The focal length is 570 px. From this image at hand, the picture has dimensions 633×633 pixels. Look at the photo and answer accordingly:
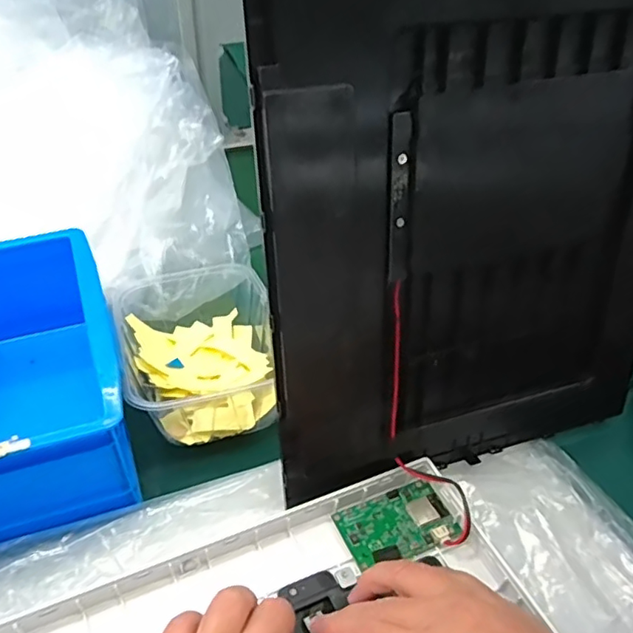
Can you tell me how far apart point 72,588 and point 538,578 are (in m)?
0.25

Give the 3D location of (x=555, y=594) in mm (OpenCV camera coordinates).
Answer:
(125, 149, 296)

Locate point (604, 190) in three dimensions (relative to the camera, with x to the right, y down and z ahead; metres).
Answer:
(0.145, -0.061, 0.310)

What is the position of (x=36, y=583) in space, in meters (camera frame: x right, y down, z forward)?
(-0.153, 0.146, 0.288)

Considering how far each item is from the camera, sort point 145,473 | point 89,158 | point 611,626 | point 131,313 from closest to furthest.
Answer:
1. point 611,626
2. point 145,473
3. point 131,313
4. point 89,158

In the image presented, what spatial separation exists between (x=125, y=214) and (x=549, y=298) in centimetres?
35.1

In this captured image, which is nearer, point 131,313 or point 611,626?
point 611,626

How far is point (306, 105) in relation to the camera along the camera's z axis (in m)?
0.23

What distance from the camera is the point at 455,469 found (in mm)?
359

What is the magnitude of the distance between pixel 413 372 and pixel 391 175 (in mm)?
110

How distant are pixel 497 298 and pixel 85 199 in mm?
373

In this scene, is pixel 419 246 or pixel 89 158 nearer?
pixel 419 246

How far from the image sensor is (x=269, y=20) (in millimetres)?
222

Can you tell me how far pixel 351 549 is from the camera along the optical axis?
30.7cm

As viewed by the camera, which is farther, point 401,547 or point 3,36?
point 3,36

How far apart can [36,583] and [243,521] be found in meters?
0.12

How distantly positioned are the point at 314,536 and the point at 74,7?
1.898 feet

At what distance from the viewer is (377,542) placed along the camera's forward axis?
31.0 centimetres

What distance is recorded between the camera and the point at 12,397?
0.40m

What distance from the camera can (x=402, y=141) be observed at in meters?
0.26

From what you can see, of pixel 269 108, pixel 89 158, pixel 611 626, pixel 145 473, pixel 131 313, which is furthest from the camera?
pixel 89 158

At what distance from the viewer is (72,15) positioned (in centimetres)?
60.2

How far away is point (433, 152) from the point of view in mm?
281
